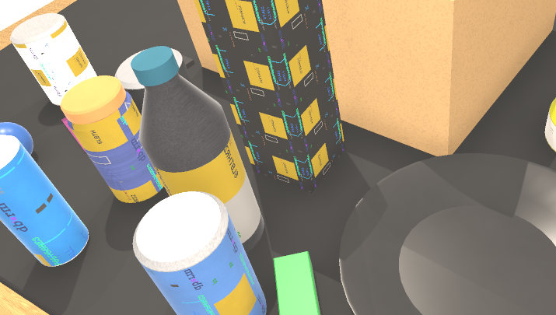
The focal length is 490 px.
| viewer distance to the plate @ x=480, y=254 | 39.1 cm |
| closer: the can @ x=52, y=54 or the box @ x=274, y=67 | The box |
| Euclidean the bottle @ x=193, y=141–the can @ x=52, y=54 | 39.3 cm |
